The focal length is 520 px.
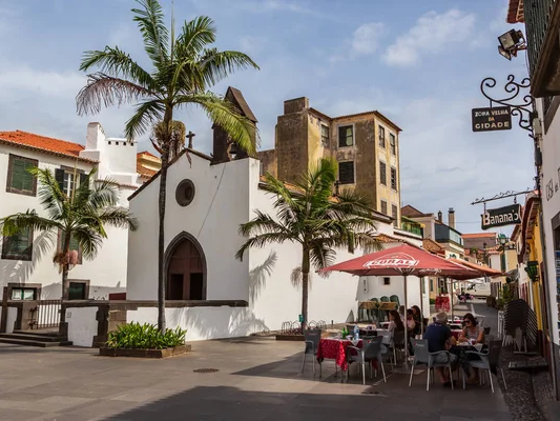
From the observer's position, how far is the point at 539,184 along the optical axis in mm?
9583

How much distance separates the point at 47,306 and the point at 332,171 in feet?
42.4

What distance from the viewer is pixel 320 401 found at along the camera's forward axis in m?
8.38

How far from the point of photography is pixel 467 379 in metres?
10.3

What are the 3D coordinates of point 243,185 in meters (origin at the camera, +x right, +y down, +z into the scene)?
(-1.53, -1.03, 21.70)

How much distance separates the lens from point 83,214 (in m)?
23.5

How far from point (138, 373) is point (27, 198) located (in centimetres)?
1832

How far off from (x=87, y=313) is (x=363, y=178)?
26931mm

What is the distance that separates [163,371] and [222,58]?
334 inches

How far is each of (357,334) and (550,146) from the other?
5.49 meters

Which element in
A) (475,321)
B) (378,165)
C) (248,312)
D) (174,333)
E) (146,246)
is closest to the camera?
(475,321)

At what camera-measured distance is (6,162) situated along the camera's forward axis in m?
25.4

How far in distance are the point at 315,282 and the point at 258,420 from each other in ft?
59.2

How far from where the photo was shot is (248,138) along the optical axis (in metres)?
14.9

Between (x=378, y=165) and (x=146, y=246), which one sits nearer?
(x=146, y=246)

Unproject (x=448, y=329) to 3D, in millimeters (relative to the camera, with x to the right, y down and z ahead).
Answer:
(3136, 2224, 9753)

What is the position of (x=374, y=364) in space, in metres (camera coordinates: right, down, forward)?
(2.05, 3.34, 11.33)

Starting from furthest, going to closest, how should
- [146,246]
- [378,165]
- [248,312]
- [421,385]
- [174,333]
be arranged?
1. [378,165]
2. [146,246]
3. [248,312]
4. [174,333]
5. [421,385]

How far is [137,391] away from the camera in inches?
368

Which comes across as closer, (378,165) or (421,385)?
(421,385)

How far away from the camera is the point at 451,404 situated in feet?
26.9

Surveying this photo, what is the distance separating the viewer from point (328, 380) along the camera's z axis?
10290 millimetres

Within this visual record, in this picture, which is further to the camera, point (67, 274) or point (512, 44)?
point (67, 274)
